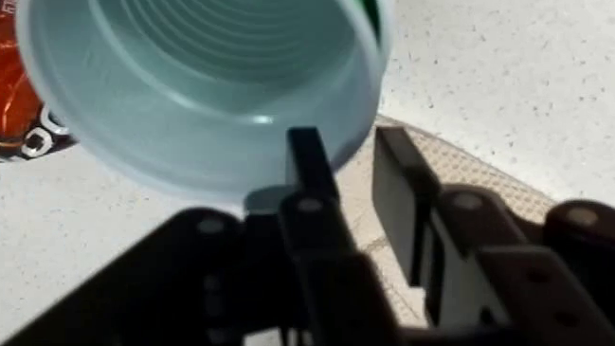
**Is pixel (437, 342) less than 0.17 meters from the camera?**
Yes.

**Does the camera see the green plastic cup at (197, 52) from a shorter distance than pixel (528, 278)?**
No.

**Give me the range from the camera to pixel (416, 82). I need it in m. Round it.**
0.34 meters.

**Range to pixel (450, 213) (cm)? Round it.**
13 centimeters.

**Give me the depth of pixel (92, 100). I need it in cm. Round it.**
19 centimeters.

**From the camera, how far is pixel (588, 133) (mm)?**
350 millimeters.

